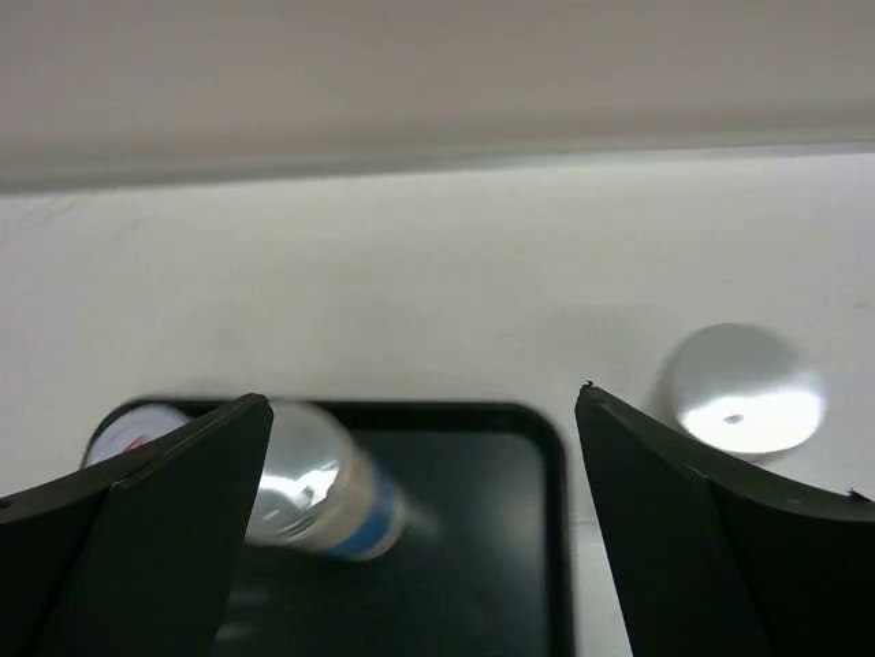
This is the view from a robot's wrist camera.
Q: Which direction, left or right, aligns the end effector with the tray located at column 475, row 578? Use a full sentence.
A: Horizontally, the tray located at column 475, row 578 is offset from the gripper to the right.
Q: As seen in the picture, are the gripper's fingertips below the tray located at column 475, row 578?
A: No.
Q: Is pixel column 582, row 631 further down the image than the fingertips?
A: Yes.
